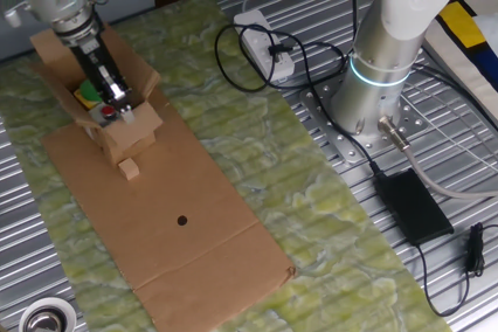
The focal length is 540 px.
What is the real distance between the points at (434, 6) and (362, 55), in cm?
17.0
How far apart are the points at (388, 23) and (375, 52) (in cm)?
7.5
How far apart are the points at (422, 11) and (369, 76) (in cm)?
18.0
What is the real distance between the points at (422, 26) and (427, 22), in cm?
0.9
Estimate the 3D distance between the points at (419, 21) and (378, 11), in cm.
7.2
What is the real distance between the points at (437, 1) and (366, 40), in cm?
15.1
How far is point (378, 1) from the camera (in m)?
0.932
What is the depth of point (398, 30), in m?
0.949
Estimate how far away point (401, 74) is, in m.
1.059
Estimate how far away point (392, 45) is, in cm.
98.1
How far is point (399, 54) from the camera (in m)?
1.000
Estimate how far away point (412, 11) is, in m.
0.904
